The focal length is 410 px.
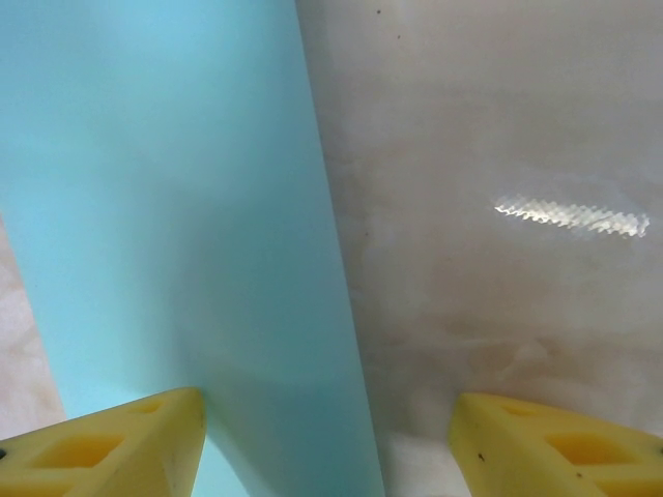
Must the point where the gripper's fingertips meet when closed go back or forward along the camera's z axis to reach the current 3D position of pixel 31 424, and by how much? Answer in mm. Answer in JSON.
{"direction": "forward", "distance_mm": 18}

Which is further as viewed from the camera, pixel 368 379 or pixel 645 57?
pixel 368 379

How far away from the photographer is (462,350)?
8.5cm

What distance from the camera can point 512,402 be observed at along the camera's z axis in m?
0.081

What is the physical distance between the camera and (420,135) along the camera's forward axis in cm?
7.7

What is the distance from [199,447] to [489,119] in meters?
0.092

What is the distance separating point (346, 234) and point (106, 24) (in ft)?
0.210

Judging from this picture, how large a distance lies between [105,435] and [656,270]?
0.104m

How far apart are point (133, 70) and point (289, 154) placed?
0.120 feet

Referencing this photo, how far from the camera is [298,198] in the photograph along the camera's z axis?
3.25 inches

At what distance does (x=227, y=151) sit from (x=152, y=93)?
0.76 inches

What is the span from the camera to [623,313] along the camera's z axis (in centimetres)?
7.8

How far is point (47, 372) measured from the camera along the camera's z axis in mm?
106

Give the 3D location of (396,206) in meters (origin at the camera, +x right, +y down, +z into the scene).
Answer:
(0.013, -0.009, 0.081)

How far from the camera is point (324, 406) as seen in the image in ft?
0.305

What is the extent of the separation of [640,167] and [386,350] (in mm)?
59

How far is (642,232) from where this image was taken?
0.244 ft

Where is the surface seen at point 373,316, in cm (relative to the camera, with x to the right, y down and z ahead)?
(0.9, 1.4, 8.7)

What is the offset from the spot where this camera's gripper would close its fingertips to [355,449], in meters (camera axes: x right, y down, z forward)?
(0.005, 0.011, 0.002)

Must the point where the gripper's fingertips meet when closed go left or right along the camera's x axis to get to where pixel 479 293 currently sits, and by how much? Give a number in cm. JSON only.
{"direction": "right", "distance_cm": 2.9}

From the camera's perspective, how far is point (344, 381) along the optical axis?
91 millimetres

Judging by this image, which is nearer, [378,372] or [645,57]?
[645,57]

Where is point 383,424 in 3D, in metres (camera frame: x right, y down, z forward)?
(0.012, 0.039, 0.093)

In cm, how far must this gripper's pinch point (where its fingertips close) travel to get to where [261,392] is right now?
1.7
